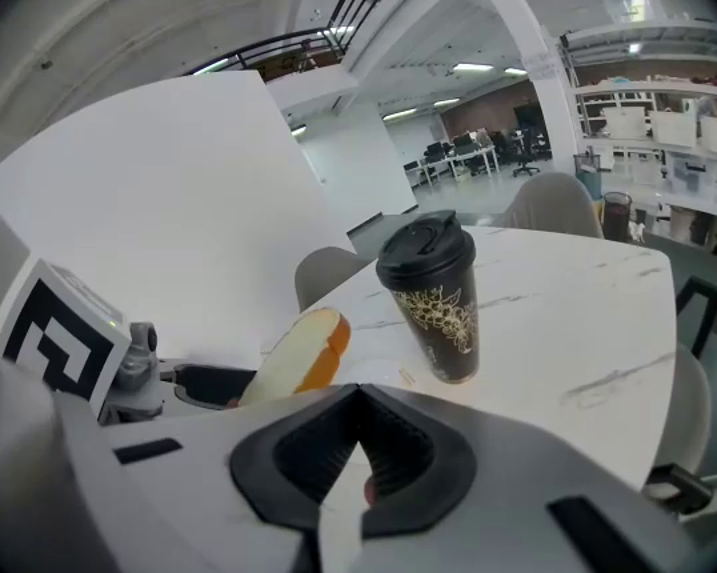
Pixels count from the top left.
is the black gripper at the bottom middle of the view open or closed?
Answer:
it looks closed, with its tips touching.
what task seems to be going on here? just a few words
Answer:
handling a slice of bread
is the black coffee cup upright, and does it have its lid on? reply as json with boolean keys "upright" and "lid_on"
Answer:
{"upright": true, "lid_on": true}
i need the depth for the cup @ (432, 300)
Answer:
It's roughly 154 millimetres from the lens.
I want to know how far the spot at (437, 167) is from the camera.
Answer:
Approximately 5017 millimetres.
